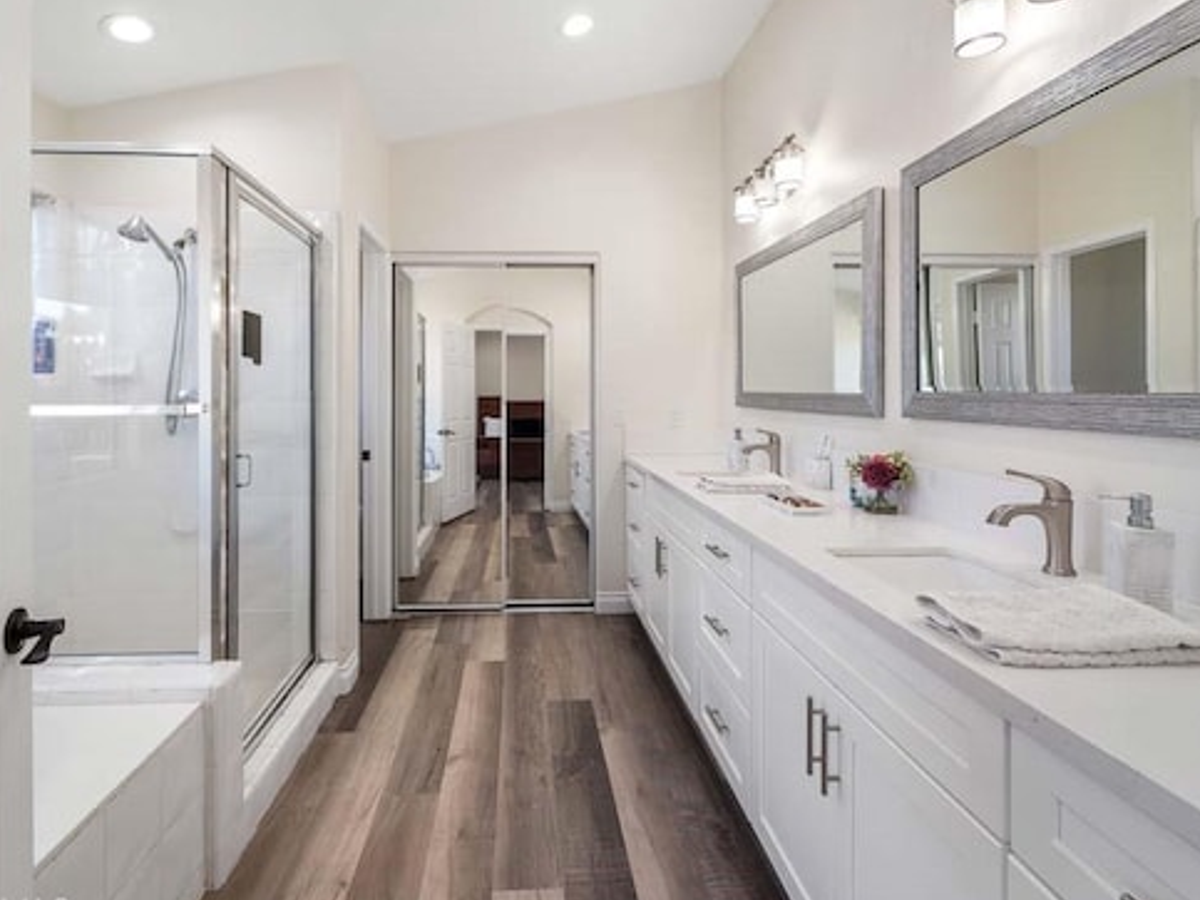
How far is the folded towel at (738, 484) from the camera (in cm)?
260.9
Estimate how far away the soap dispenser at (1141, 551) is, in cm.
109.0
